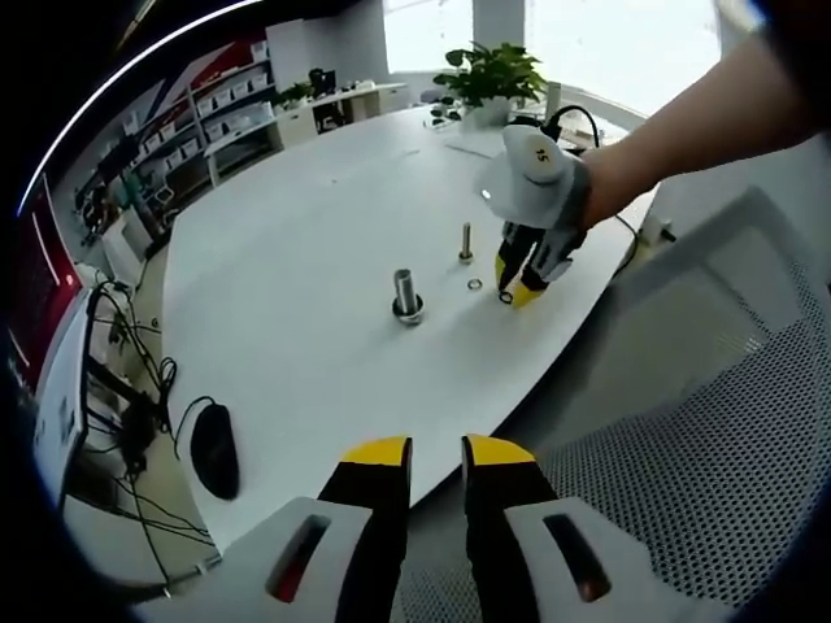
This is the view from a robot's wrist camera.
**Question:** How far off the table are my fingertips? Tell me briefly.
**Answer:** To bring its tips level with the table, the hand must descend 5.0 inches.

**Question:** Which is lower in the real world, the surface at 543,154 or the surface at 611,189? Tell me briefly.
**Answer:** The one that's lower is the surface at 611,189.

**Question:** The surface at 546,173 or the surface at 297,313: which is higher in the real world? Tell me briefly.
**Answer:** Of the surface at 546,173 and the surface at 297,313, the surface at 546,173 is higher.

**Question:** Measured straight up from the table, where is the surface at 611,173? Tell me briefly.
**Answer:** The surface at 611,173 is 7.3 inches above the table.

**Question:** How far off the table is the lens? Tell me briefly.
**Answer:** The camera is 10.1 inches above the table.

